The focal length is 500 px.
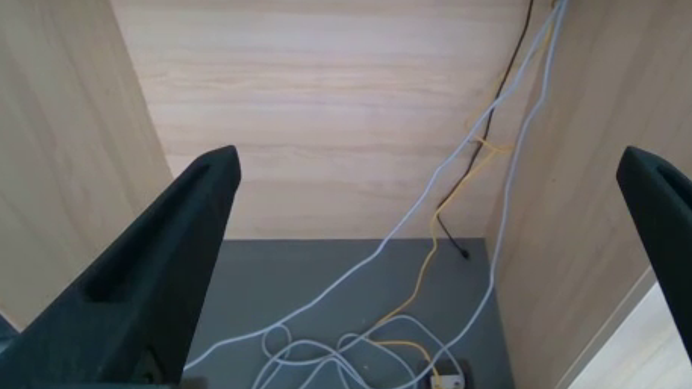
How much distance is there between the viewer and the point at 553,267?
34.34 inches

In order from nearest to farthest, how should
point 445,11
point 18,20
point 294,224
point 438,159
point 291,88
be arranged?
point 18,20 < point 445,11 < point 291,88 < point 438,159 < point 294,224

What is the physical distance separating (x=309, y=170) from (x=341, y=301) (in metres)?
0.312

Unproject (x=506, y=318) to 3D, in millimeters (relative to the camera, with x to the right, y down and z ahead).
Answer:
(358, 279, 1116)

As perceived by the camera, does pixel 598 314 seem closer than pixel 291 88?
Yes

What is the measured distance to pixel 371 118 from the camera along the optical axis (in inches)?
40.27

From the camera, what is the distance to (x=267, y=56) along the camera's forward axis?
3.039 ft

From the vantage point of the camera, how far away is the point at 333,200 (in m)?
1.200

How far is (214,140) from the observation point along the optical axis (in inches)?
42.59

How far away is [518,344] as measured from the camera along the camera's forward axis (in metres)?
1.049

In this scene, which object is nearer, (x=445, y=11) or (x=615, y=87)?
(x=615, y=87)

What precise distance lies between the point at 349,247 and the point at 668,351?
28.88 inches

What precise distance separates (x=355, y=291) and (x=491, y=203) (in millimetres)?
380

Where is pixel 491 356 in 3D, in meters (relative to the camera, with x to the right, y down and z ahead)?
(0.321, 0.358, 1.107)

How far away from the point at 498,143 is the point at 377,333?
492 millimetres

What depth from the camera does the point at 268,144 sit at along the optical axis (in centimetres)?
107.8

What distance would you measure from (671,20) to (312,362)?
35.36 inches

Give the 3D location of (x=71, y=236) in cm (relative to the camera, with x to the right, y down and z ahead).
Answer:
(-37.7, 5.9, 76.0)

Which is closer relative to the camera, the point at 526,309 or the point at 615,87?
the point at 615,87

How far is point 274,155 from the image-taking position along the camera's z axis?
3.610 feet

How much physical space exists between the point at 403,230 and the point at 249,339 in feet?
1.422

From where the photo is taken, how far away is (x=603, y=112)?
2.280ft

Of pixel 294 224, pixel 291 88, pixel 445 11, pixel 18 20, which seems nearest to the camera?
pixel 18 20
